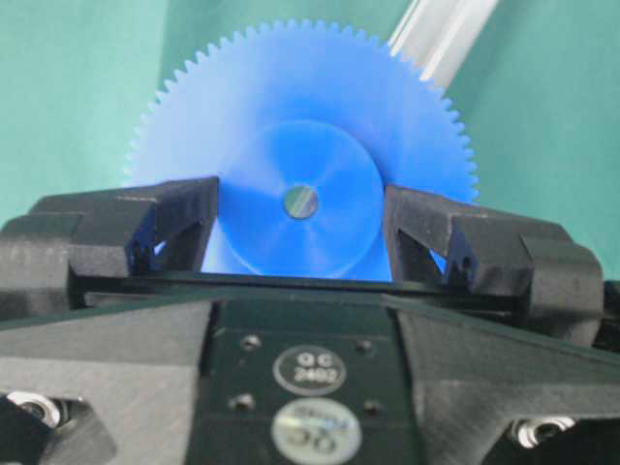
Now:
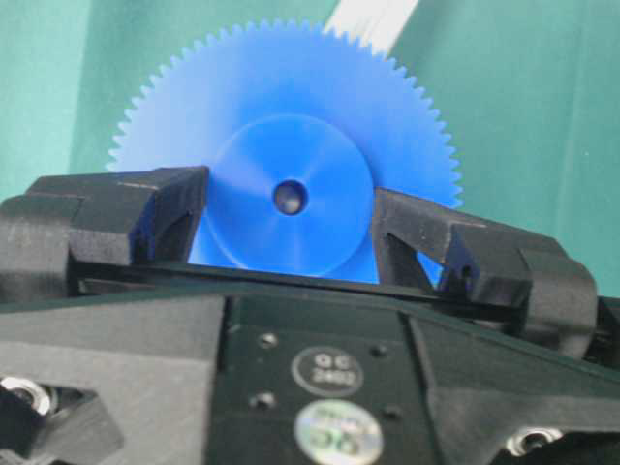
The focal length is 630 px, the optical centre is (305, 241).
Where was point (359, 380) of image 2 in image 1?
moved
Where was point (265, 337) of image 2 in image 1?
moved
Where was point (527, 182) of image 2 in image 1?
[602, 200]
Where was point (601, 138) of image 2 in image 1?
out of view
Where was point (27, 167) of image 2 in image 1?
[118, 153]
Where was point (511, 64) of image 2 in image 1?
[602, 81]
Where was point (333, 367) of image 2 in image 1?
moved
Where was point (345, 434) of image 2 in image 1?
moved
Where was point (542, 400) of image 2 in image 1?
moved
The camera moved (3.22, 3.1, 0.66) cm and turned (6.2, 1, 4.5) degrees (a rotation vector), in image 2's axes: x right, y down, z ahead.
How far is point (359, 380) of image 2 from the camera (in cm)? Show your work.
Match in image 1: it moved, so can't triangulate
Estimated depth ≈ 8.2 cm
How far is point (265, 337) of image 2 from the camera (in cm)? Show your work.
Match in image 1: it moved, so can't triangulate
Estimated depth ≈ 8.9 cm
